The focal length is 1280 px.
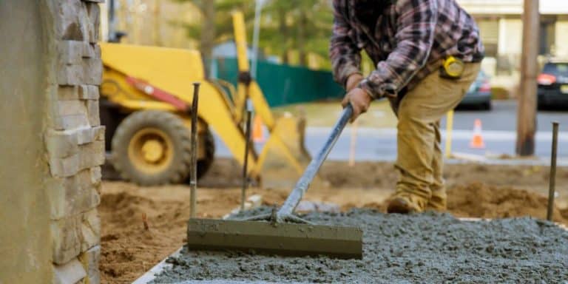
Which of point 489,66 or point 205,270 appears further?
point 489,66

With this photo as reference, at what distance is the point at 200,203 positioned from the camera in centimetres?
1161

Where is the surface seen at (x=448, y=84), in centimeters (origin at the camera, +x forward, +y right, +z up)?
(863, 111, 39)

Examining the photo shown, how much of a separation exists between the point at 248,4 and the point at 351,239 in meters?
42.4

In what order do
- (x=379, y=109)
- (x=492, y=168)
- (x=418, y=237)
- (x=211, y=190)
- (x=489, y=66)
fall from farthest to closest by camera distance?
1. (x=489, y=66)
2. (x=379, y=109)
3. (x=492, y=168)
4. (x=211, y=190)
5. (x=418, y=237)

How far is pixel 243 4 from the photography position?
47915 millimetres

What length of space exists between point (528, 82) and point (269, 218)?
1304 cm

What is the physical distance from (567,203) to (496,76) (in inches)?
1360

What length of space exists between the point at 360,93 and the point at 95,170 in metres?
2.91

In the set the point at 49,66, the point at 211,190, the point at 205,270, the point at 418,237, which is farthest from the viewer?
the point at 211,190

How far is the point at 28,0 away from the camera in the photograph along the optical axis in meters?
4.53

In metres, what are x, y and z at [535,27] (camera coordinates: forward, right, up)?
(18.49, 3.63, 1.65)

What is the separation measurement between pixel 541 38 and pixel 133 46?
1301 inches

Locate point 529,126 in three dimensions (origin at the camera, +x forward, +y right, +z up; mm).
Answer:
(18842, 3625, 223)

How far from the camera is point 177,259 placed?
5.94 m

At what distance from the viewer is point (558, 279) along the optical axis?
541 centimetres

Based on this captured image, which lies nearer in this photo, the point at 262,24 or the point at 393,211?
the point at 393,211

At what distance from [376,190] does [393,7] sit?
7126 millimetres

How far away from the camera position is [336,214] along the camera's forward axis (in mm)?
8079

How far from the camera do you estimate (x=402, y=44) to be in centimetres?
790

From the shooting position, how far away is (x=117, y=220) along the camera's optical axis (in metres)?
10.3

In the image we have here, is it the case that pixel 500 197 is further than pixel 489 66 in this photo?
No

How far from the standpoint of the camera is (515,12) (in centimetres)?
4804
